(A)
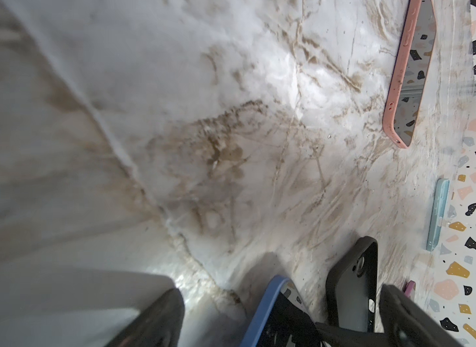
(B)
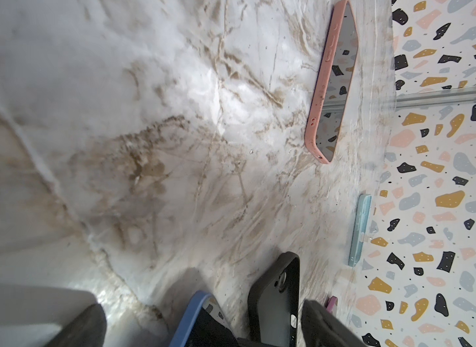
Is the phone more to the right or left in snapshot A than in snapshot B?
Right
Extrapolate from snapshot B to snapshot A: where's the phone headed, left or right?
Right
